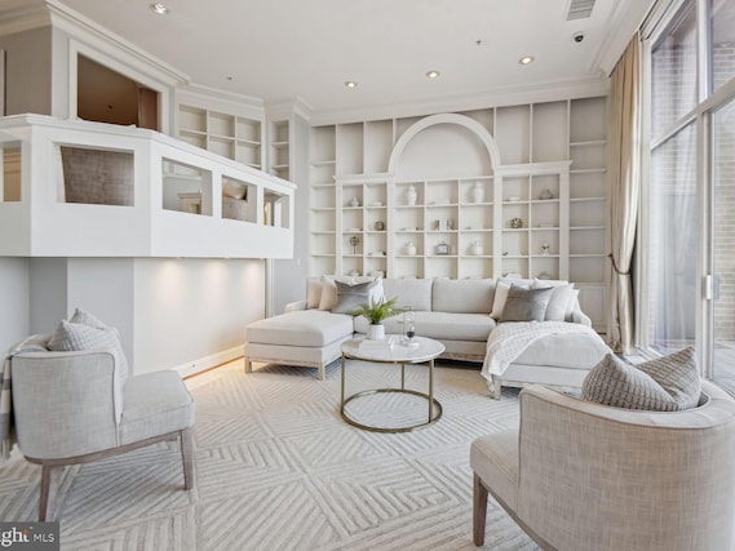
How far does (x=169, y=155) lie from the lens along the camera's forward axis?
2917 millimetres

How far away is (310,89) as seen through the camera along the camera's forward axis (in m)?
5.13

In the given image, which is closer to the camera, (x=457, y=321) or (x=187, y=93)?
(x=457, y=321)

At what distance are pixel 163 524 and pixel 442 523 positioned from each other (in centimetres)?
110

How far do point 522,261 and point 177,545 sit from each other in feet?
16.1

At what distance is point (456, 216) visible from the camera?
559 centimetres

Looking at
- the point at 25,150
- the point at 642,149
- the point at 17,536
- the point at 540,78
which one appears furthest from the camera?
the point at 540,78

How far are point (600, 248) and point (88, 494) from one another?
17.8ft

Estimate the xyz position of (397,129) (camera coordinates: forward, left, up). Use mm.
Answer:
(5768, -446, 2156)

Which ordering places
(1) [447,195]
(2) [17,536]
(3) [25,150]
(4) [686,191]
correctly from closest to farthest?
1. (2) [17,536]
2. (3) [25,150]
3. (4) [686,191]
4. (1) [447,195]

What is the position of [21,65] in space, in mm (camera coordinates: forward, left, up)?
(3555, 3022, 1842)

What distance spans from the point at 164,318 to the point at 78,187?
1177 millimetres

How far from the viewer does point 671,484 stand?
93cm

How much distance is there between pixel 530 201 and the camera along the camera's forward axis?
5.01m

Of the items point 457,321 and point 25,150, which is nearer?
point 25,150

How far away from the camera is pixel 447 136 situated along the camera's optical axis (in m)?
5.56

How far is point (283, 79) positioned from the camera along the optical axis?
15.9 ft

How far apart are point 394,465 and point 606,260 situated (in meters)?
4.18

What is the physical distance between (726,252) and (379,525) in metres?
2.90

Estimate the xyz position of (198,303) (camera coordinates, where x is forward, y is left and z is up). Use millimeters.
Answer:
(3776, 1596, -269)

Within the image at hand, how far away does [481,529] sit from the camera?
55.1 inches

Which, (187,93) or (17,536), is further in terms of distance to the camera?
(187,93)

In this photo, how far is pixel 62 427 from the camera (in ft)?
5.13
